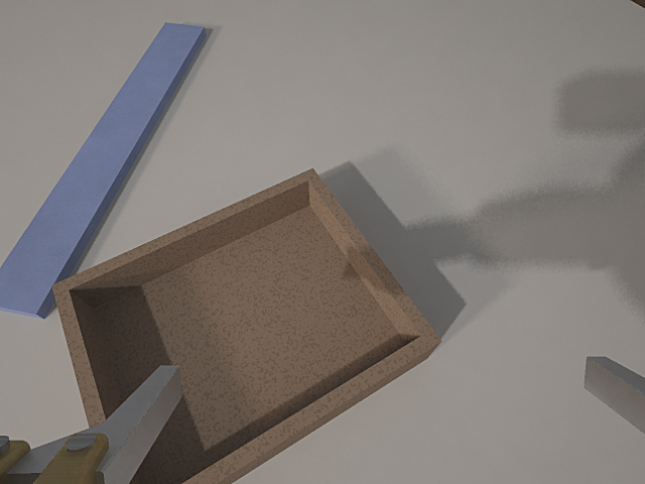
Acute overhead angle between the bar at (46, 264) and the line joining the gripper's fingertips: 77°
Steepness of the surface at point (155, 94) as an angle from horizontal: 0°
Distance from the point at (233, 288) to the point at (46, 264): 95 mm
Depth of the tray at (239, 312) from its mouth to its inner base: 21 mm
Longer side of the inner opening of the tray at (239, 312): 117 mm
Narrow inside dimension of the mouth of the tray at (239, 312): 92 mm
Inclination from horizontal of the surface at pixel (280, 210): 90°
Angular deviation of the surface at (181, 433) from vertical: 90°
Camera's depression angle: 59°
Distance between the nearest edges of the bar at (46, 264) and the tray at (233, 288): 16 mm
